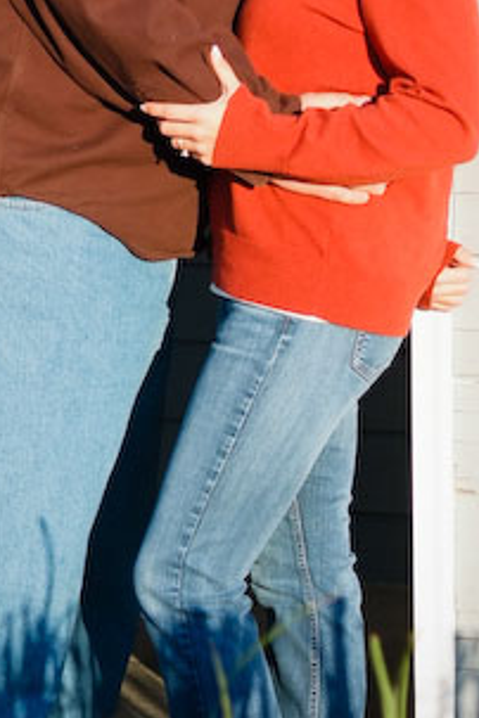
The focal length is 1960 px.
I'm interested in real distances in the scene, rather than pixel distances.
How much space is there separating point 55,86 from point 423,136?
488mm

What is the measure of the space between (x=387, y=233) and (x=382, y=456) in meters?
2.16

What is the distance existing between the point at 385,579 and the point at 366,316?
223cm

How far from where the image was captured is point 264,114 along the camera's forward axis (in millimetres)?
2400

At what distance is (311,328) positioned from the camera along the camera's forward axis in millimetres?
2500

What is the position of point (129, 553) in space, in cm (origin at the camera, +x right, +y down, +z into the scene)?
(-17, 29, 302)

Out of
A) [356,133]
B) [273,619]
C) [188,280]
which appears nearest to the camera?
[356,133]

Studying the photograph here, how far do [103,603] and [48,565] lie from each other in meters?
0.38

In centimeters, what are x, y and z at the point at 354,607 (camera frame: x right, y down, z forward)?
(16, 34, 277)

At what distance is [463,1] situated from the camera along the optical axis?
2.38 m

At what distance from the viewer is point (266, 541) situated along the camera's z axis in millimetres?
2612

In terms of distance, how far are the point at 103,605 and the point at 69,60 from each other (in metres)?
0.93

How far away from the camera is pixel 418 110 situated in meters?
2.38

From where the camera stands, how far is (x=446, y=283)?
2702 mm

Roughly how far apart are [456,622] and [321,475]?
33cm

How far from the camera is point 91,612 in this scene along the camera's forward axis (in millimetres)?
3024

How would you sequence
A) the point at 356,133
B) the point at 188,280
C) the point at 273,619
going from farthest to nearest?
1. the point at 188,280
2. the point at 273,619
3. the point at 356,133

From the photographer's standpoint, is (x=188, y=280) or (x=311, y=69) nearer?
(x=311, y=69)

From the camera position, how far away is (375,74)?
250cm

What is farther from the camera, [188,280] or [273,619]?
[188,280]

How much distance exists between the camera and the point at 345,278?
8.19 feet

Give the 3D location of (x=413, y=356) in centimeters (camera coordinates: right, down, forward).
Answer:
(25, 0, 280)

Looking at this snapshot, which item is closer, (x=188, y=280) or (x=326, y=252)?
(x=326, y=252)
